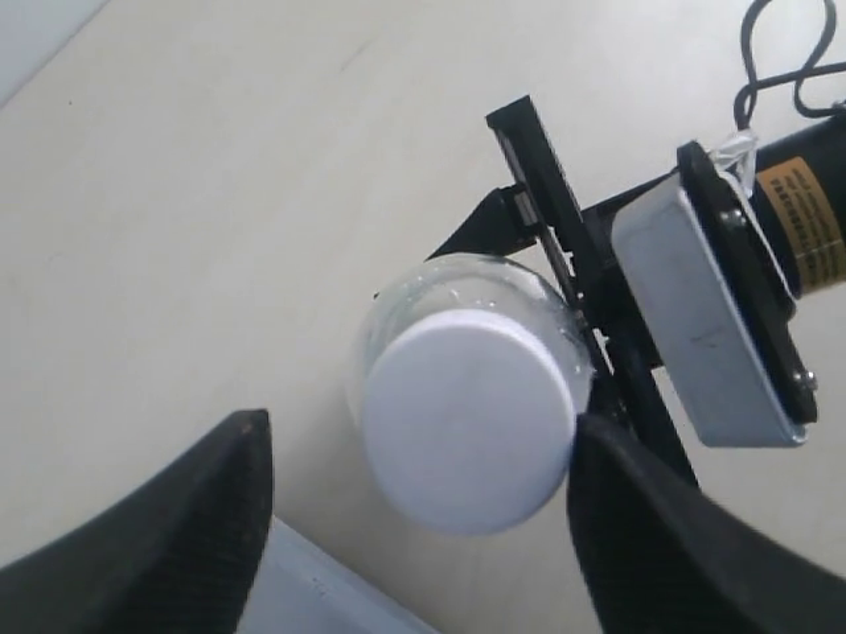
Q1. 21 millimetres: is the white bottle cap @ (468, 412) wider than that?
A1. Yes.

